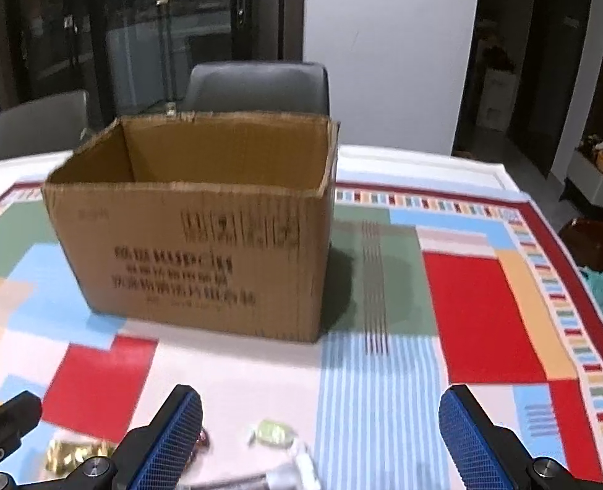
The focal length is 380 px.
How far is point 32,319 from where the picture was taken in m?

0.33 m.

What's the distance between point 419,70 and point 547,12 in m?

2.26 m.

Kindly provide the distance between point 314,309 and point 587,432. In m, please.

0.26 m.

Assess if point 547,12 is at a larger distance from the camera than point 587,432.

Yes.

